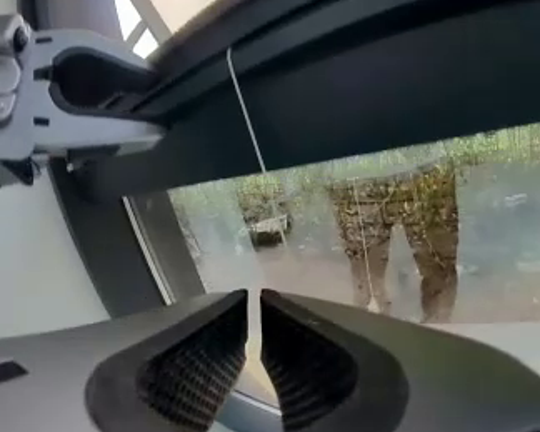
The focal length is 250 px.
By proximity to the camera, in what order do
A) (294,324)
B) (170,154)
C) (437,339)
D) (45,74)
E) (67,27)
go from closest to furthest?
1. (437,339)
2. (294,324)
3. (45,74)
4. (170,154)
5. (67,27)

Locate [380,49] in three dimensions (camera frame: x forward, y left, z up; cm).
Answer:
(10.9, -6.1, 8.5)

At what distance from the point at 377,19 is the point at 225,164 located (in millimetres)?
152

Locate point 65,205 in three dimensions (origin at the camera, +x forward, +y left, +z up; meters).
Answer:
(0.392, 0.380, 0.005)

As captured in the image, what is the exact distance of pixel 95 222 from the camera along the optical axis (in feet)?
1.44

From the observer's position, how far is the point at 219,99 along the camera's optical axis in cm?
17.4

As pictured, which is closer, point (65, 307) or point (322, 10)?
point (322, 10)

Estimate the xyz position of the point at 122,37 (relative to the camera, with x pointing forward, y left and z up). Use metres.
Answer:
(0.462, 0.366, 0.429)

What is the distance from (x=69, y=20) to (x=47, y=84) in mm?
444

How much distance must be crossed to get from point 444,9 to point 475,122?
0.06 metres

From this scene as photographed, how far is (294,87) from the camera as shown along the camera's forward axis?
0.14m

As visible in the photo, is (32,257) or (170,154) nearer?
(170,154)

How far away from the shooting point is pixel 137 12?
0.44m

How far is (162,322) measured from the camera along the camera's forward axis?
0.266ft

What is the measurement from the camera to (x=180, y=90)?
17.4 centimetres

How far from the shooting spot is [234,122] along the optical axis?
0.586ft

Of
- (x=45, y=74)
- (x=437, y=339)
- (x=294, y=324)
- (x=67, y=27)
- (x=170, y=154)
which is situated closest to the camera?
(x=437, y=339)

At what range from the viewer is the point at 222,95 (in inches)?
6.69

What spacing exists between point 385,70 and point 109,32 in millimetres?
639

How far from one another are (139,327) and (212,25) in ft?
0.57

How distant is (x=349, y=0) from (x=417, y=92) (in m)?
0.06

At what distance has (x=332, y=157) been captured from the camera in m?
0.16
